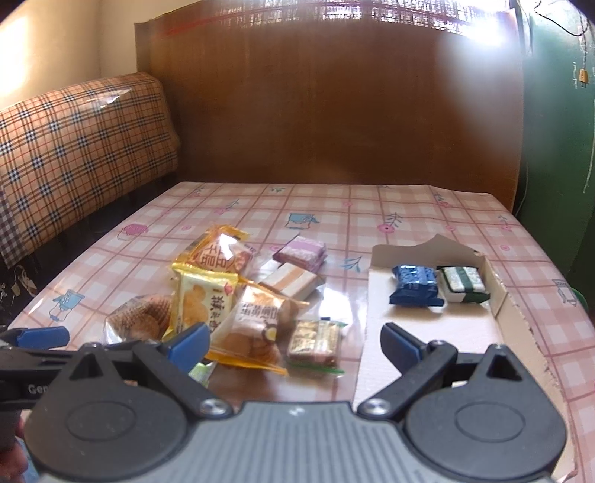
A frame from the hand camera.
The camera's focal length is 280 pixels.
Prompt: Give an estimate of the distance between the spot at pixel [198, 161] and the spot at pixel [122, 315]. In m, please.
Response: Roughly 1.09 meters

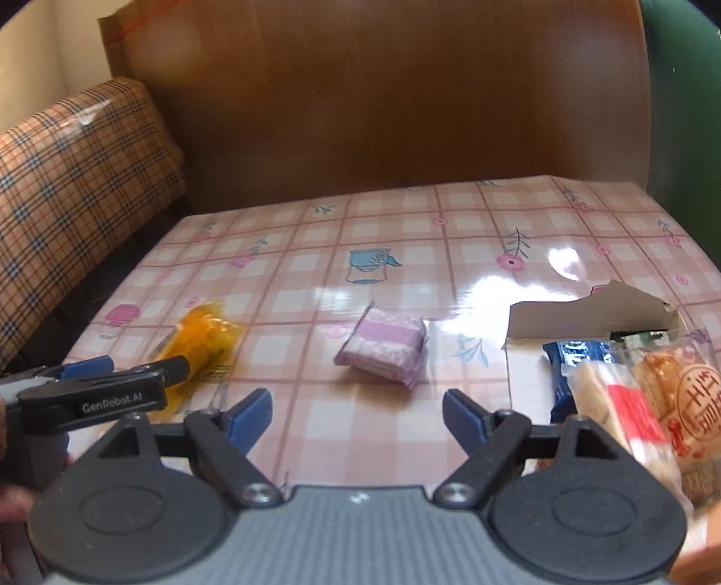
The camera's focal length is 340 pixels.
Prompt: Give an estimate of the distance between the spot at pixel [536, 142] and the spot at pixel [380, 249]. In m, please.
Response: Roughly 0.75 meters

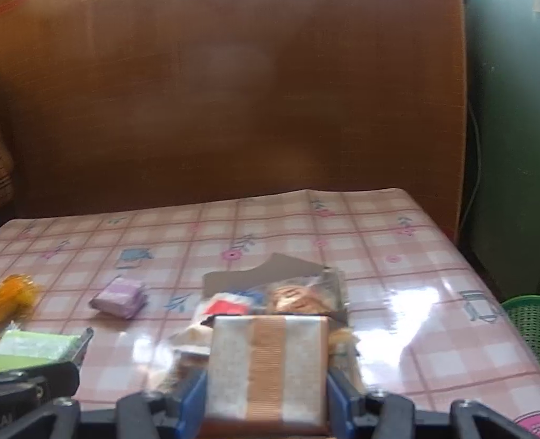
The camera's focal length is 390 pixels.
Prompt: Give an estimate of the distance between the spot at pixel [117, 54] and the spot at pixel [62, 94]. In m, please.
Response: Roughly 0.23 meters

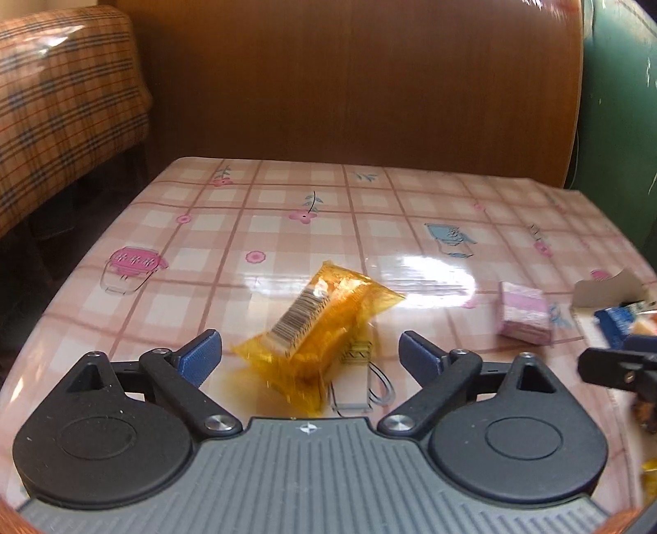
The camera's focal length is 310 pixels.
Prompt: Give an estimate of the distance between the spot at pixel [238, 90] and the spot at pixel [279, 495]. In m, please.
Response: Roughly 1.00 meters

